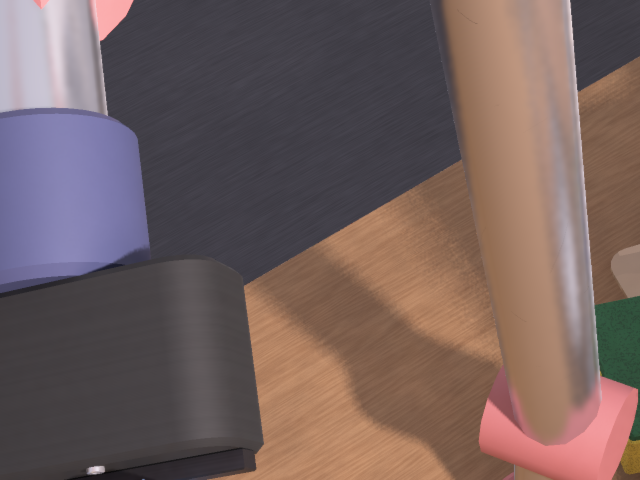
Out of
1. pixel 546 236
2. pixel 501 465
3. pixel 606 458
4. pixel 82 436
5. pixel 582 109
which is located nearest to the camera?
pixel 82 436

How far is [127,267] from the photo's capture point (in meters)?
0.408

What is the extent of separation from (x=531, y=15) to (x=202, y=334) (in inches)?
5.78

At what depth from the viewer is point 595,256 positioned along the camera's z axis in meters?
1.005

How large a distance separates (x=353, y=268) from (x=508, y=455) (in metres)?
0.283

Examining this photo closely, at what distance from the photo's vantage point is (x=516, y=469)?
31.04 inches

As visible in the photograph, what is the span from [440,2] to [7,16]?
131 mm

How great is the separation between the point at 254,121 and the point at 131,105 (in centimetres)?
20.9

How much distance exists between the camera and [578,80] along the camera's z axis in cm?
237.0

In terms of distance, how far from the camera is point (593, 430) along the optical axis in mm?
730

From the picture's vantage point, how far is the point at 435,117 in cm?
233.9

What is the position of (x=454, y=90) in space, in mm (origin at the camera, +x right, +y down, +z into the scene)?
(45, -50, 505)

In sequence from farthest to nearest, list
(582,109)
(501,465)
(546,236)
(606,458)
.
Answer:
(582,109), (501,465), (606,458), (546,236)

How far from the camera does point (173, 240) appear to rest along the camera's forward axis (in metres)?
2.204

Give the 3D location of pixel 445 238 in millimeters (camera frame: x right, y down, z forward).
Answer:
(86, -1, 1028)

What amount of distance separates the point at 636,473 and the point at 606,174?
0.826ft

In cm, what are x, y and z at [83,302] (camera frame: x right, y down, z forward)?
(-6.5, 1.7, 40.9)

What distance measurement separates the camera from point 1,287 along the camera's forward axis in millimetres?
415

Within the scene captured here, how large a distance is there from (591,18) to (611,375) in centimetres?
167.2

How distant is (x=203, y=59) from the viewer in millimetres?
2482

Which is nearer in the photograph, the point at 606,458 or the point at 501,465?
the point at 606,458

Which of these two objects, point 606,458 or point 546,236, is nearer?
point 546,236

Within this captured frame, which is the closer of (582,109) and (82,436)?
(82,436)
